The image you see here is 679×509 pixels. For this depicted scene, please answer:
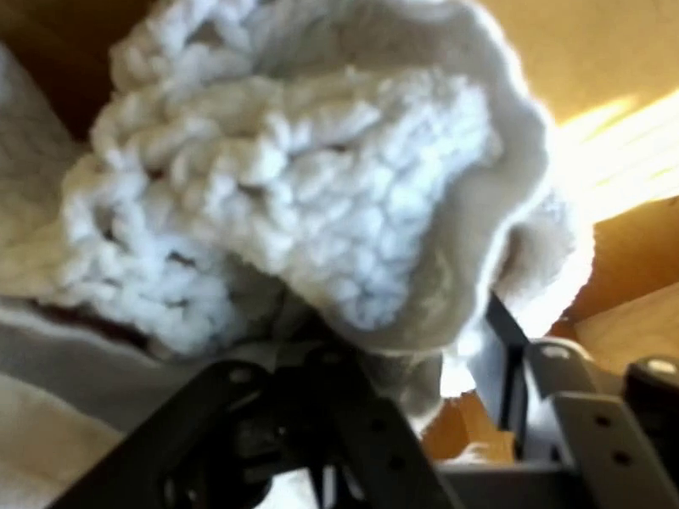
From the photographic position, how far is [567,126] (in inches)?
7.02

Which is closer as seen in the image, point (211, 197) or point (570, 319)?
point (211, 197)

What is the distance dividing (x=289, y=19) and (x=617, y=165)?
12.5 centimetres

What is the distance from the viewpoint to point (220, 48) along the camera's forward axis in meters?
0.117

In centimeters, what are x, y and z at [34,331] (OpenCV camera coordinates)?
(-6.1, 1.5, 12.2)

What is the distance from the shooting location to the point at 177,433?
100 mm

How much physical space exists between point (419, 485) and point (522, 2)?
10.9 centimetres

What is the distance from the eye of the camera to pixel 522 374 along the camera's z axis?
131 millimetres

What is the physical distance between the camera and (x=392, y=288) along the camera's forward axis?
0.121m

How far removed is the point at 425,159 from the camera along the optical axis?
4.37 inches

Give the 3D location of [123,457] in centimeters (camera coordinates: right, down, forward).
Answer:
(-3.3, 3.1, 9.4)

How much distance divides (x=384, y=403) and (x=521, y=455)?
0.149ft

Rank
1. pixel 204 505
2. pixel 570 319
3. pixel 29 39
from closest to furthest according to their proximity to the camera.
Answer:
1. pixel 204 505
2. pixel 29 39
3. pixel 570 319

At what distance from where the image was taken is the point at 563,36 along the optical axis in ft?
0.496

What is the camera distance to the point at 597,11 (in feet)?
0.482

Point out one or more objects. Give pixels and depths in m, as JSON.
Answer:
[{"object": "white towel", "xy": [298, 181], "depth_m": 0.108}]

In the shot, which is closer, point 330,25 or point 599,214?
point 330,25

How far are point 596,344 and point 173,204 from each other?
22.9 cm
